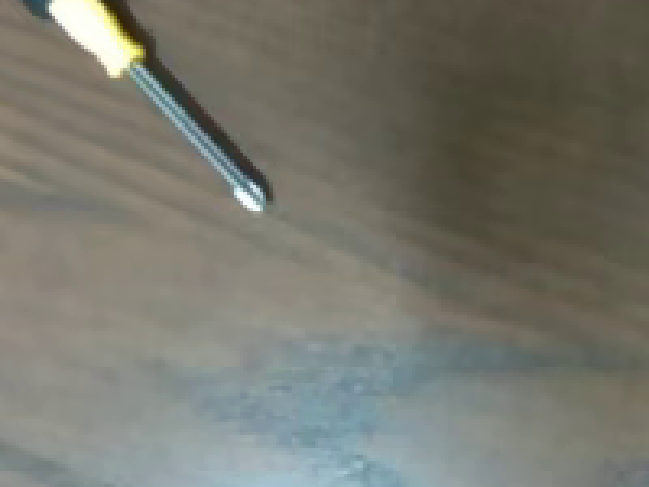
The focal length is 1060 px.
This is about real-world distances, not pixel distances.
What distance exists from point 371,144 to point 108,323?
0.08m

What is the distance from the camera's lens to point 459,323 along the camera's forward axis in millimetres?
285

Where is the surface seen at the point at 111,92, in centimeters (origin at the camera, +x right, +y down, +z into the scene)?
(-5.3, -4.0, 30.2)

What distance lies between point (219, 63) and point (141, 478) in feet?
0.36

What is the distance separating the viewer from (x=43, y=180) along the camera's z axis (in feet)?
0.99

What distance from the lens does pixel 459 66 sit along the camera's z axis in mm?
289

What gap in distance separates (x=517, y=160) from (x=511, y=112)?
0.01m

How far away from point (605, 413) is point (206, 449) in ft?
0.34

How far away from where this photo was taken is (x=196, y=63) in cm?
29.9

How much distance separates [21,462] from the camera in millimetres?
298

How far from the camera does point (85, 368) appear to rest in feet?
0.98

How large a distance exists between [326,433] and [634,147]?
0.11 metres

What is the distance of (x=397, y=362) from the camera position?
0.29m

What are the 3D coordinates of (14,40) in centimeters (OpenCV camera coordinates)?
(-7.8, -5.4, 30.6)

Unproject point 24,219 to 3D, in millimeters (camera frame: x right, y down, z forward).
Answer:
(-74, -7, 303)

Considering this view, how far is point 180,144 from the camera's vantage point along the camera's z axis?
298 mm

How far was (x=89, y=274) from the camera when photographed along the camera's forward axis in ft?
0.98

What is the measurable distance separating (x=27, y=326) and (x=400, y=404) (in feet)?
0.32
